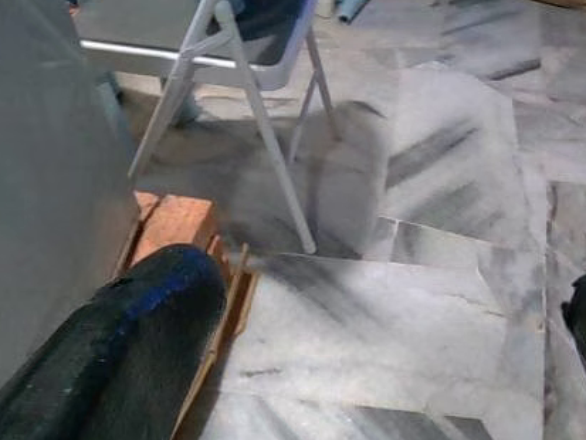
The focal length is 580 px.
Operator: camera to the spot at (512, 347) distance pls
Robot: 97.1 cm
Operator: How far into the scene is the spot at (392, 412), counting from the camera?
Robot: 90.6 cm
Operator: what's the gap in depth from the spot at (68, 325) to the spot at (284, 342)
Robot: 94.2 cm
Operator: Compute the depth of the spot at (385, 352) in camera coordinates.
Robot: 98.3 cm
Operator: How far back from the lens is the spot at (464, 230)?
Robot: 118.5 cm
Operator: Determine whether the spot at (90, 270) is located at a distance greater than 200 cm from the camera. Answer yes or no.
Robot: no
Operator: Kindly provide the distance between the spot at (392, 412) and the spot at (68, 325).
Robot: 90.4 cm
Operator: Distance between the spot at (385, 352) and the spot at (512, 347) please
Robot: 22.5 cm
